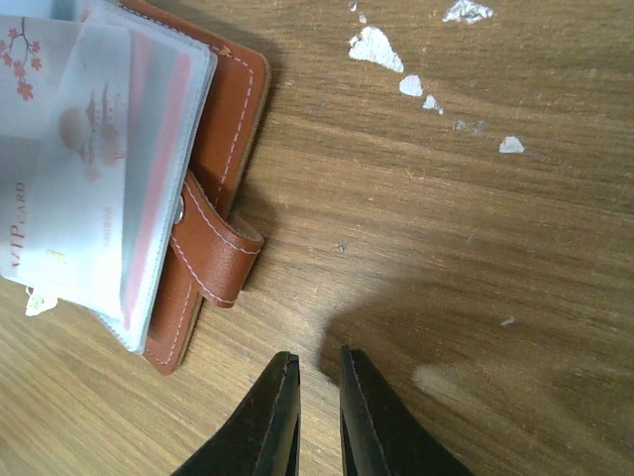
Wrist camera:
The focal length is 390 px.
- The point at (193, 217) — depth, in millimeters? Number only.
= 99
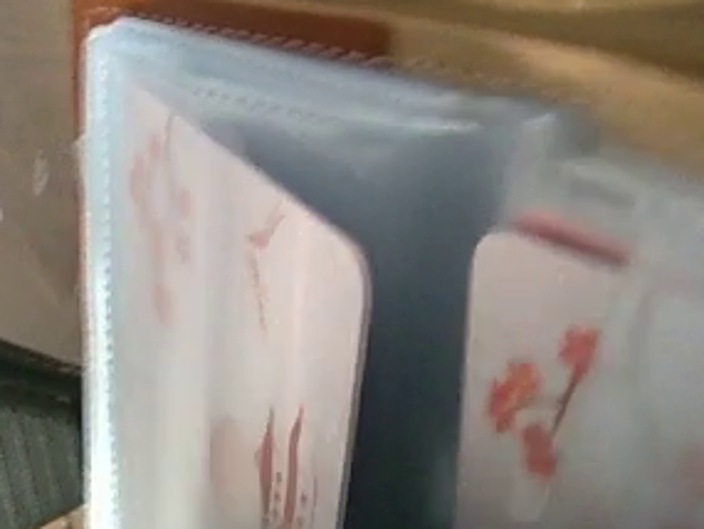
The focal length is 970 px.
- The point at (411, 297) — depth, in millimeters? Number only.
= 76
